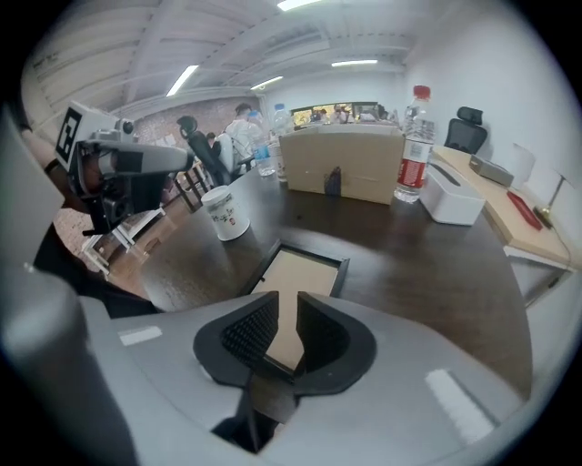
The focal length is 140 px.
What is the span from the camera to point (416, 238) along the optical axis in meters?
0.176

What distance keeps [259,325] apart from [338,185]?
10.77 inches

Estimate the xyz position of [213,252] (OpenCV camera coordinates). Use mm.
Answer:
(-151, 45, 239)

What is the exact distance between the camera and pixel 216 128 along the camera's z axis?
330.2cm

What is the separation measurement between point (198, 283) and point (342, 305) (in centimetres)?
22.1

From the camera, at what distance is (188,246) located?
0.267 metres

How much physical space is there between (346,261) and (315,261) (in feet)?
0.139

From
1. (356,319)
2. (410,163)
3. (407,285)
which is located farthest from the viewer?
(410,163)

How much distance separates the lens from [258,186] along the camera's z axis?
421 mm

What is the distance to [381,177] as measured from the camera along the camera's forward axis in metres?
0.214

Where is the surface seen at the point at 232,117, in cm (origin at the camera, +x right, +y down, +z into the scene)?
(-196.3, -366.0, 355.8)

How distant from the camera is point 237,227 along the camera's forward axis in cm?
25.0

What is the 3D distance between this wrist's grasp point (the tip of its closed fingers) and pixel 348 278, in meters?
0.095

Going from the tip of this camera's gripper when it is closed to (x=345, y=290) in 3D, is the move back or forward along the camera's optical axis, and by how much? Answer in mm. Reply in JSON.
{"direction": "forward", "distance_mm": 43}

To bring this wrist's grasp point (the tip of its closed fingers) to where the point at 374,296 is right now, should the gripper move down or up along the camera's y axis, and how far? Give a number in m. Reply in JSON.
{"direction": "down", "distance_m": 0.025}

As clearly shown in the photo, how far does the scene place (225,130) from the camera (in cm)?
115.6

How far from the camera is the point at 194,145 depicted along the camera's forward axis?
0.912 meters

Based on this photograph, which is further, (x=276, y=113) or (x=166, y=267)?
(x=276, y=113)

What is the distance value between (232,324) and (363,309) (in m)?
0.079

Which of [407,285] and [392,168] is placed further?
[392,168]

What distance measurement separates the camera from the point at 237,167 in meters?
1.260

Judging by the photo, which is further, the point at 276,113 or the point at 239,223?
the point at 276,113

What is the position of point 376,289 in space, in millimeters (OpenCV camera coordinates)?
(101, 72, 141)

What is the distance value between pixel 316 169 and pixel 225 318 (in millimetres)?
290

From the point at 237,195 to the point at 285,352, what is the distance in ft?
1.326

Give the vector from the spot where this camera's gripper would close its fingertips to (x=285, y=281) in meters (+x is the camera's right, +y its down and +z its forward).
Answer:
(-0.002, 0.015, 0.064)

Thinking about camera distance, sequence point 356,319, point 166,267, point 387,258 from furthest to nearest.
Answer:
1. point 166,267
2. point 387,258
3. point 356,319
